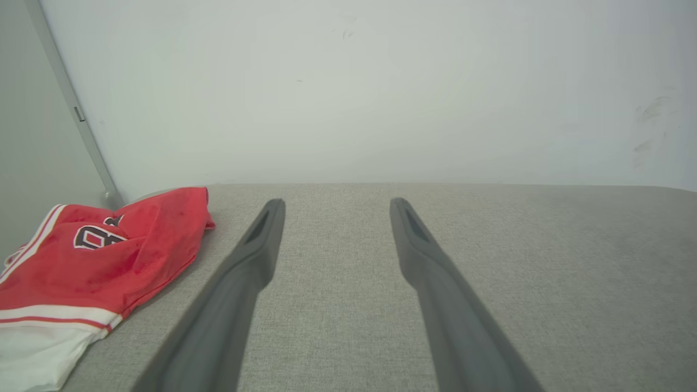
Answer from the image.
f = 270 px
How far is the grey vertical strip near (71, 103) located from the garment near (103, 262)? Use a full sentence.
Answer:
The 3D distance between the grey vertical strip near (71, 103) and the garment near (103, 262) comes to 631 mm.
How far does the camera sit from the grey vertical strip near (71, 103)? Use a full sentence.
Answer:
The grey vertical strip near (71, 103) has a depth from the camera of 601 mm.
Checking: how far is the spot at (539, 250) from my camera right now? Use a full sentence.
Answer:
From the lens, the spot at (539, 250) is about 301 mm away.
